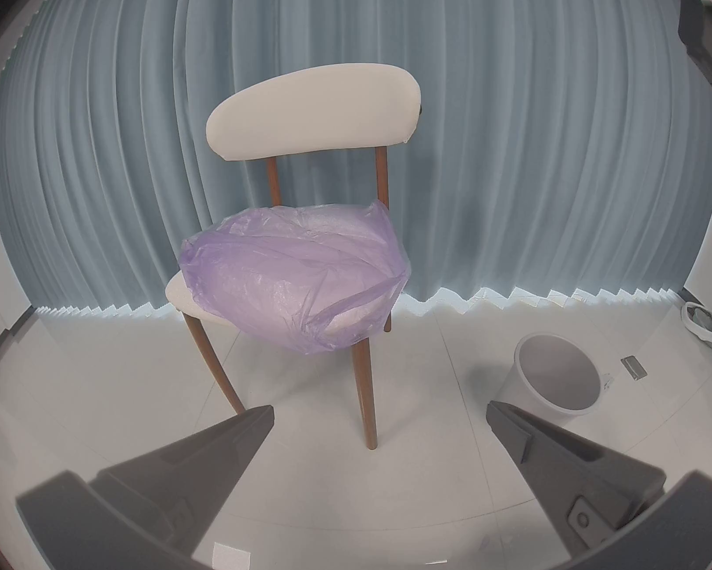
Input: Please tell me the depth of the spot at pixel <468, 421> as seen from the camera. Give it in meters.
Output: 0.507 m
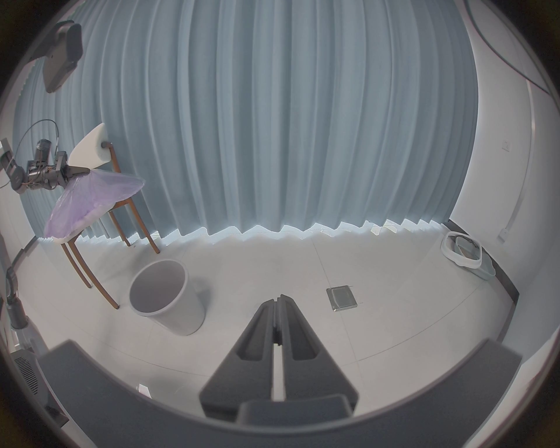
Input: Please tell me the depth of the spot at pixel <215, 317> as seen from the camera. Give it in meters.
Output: 0.519 m
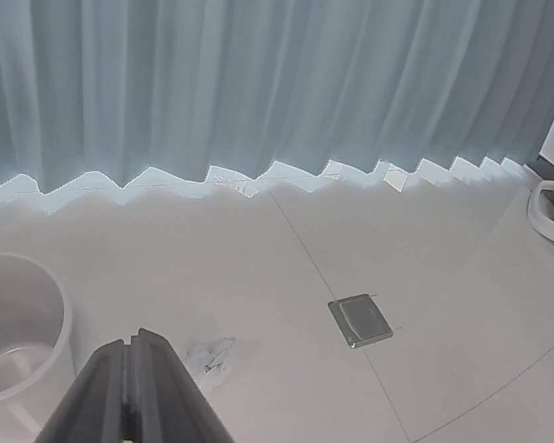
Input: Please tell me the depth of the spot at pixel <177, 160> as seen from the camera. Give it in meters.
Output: 0.906 m
